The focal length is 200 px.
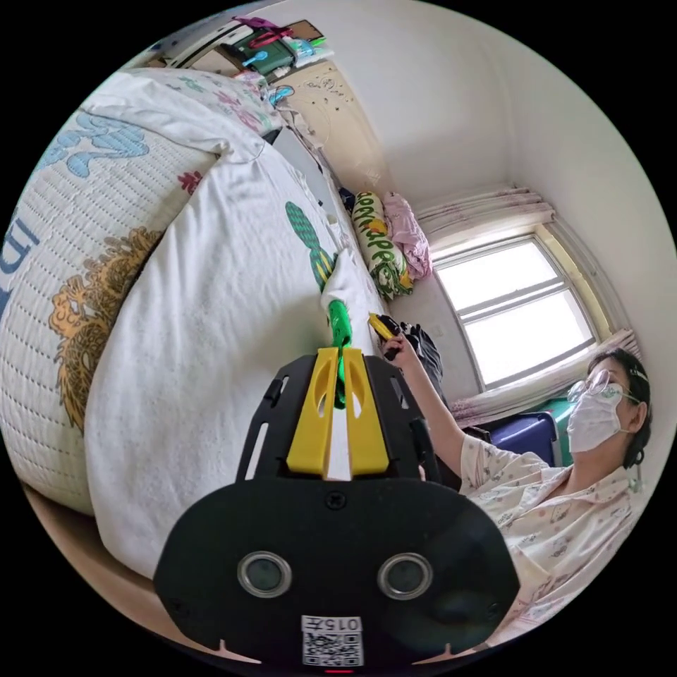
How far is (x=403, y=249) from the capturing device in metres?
2.15

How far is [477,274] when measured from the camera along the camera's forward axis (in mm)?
2664

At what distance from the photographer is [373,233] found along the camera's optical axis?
212.0cm

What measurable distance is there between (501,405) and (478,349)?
3.350 ft

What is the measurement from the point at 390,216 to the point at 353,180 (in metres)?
1.11

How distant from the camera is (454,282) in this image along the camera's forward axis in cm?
279.2

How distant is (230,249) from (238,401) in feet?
0.72

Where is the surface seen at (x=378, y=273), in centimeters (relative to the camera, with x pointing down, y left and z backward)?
(-85.3, -44.3, -221.6)

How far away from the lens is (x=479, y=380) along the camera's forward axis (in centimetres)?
197.8

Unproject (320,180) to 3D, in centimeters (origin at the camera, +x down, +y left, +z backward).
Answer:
(-135.3, 16.5, -128.1)

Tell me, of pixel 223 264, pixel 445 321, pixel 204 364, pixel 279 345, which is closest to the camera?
pixel 204 364

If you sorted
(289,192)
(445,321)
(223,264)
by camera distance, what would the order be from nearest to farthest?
(223,264), (289,192), (445,321)

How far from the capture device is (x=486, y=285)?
254.8 centimetres

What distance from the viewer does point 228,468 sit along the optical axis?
160mm

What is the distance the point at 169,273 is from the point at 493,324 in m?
3.28

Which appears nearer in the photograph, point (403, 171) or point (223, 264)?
point (223, 264)

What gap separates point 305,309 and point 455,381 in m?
2.27

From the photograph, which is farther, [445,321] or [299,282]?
[445,321]

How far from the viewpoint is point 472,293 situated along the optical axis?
103.09 inches

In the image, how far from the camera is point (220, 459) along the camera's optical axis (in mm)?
157

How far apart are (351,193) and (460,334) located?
2539 mm

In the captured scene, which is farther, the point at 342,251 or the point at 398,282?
the point at 398,282

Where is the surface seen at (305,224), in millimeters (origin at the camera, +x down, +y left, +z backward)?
(-405, 117, -585)
